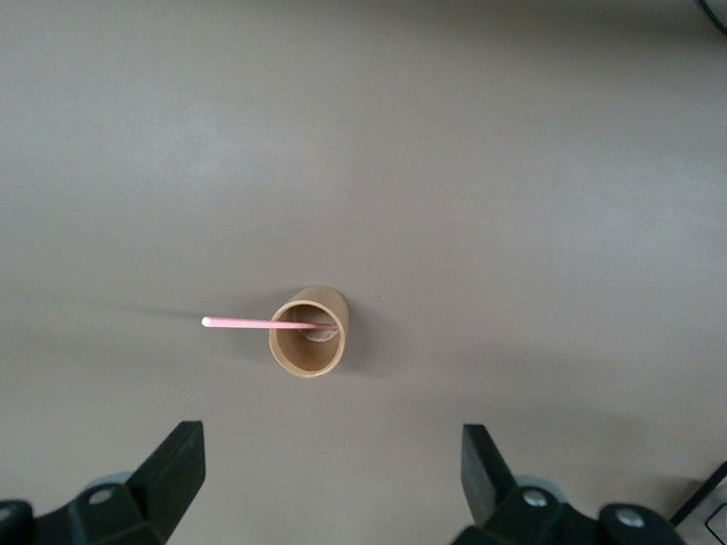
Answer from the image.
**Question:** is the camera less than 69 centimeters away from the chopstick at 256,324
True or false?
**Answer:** True

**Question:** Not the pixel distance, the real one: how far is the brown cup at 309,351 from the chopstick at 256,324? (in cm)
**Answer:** 12.4 centimeters

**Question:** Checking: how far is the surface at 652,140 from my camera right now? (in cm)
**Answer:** 54.9 centimeters

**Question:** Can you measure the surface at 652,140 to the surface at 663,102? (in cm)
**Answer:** 4.7 centimeters

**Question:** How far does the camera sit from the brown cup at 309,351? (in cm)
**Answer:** 52.7 centimeters

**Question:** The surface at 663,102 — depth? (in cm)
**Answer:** 54.4 centimeters

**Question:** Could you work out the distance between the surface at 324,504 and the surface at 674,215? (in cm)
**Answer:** 60.7 centimeters

